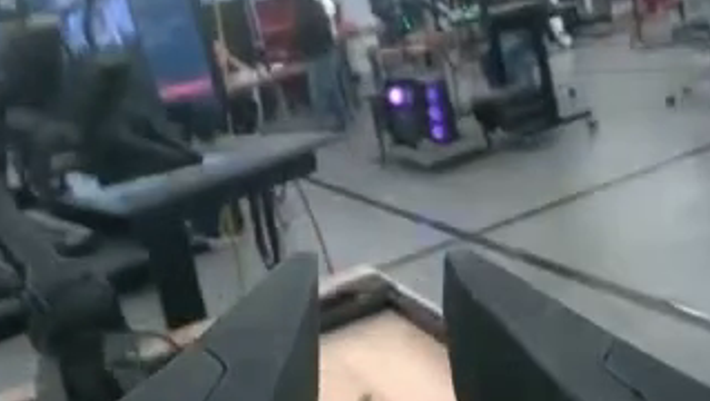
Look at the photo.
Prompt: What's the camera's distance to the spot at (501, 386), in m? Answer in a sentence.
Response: It's about 0.08 metres away.

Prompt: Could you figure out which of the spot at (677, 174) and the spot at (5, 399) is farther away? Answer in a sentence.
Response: The spot at (677, 174) is further away.

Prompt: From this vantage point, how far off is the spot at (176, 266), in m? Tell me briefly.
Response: Roughly 1.29 metres from the viewpoint.

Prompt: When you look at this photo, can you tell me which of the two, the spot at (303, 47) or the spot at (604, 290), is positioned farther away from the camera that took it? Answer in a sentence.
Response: It would be the spot at (303, 47).

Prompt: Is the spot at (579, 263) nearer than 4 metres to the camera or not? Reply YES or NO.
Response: YES.

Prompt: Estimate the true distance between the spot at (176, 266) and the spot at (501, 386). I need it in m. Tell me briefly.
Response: Best guess: 1.26 metres.

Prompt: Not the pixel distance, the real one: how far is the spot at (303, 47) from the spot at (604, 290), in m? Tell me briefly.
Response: 3.44 metres or so.

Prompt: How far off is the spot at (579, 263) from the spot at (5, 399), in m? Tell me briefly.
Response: Estimated: 2.67 metres.

